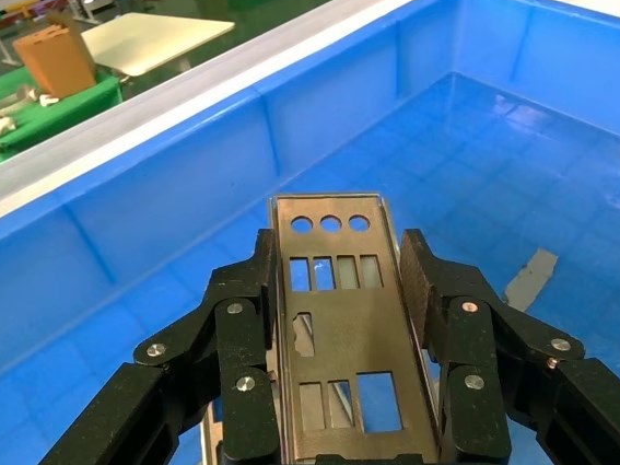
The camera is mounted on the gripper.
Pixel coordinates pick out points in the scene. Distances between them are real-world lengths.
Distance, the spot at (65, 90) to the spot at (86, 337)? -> Roughly 1426 millimeters.
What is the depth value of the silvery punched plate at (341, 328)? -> Roughly 153 millimeters.
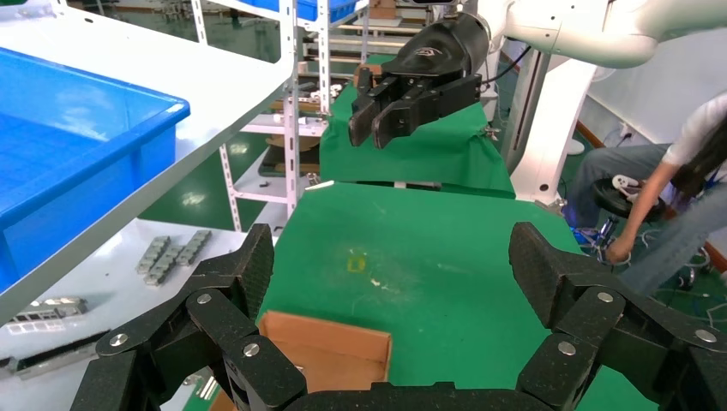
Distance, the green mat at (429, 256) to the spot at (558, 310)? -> Roughly 603 millimeters.
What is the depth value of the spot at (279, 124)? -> Roughly 1540 millimeters.
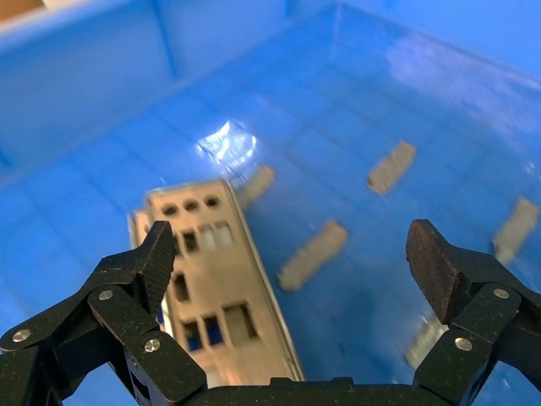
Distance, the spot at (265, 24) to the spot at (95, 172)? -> Roughly 177 millimeters.
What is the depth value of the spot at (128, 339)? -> Roughly 88 millimeters.
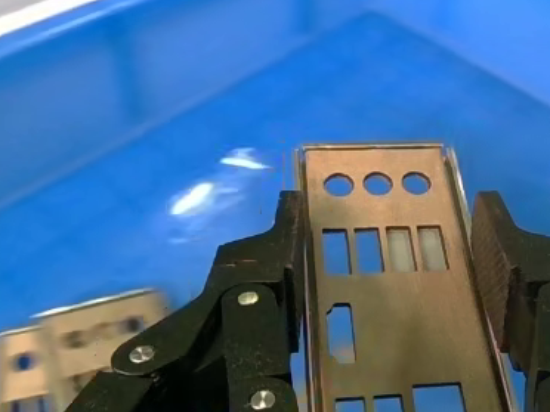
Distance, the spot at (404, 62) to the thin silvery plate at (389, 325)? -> Roughly 259 millimeters.
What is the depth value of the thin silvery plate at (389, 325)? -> Roughly 151 millimeters.
